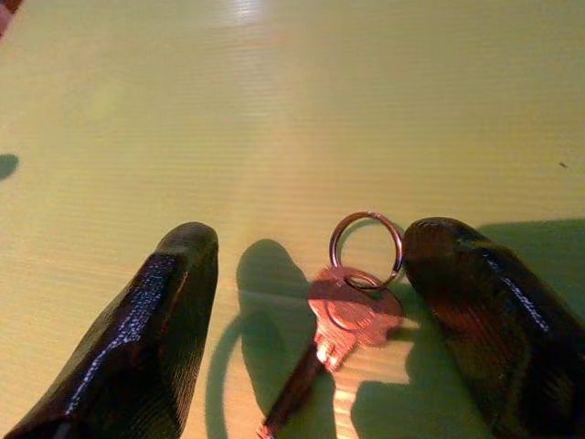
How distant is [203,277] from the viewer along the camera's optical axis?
0.086 meters

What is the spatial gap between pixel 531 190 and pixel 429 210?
0.029 m

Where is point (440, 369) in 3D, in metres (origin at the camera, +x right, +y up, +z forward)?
(0.036, -0.038, 0.092)

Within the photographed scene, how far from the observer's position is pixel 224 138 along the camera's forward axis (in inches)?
5.92

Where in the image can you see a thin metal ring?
(365, 249)

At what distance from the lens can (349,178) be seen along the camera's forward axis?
0.123 metres

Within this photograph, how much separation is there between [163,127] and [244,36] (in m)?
0.058

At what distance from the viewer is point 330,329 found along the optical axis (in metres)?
0.102

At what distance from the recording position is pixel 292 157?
0.134 metres

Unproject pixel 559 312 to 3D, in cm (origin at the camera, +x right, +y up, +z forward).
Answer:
(4.4, -1.6, 6.1)

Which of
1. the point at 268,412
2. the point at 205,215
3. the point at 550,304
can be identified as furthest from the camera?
the point at 205,215

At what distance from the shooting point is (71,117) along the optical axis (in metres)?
0.192

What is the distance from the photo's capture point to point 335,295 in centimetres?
10.6

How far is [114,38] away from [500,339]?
23.6 cm

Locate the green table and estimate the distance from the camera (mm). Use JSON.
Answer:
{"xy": [273, 109], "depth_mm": 147}

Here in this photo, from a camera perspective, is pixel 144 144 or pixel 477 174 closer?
pixel 477 174

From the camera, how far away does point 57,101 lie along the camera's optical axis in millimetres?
201

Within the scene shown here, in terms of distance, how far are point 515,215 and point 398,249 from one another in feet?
0.113
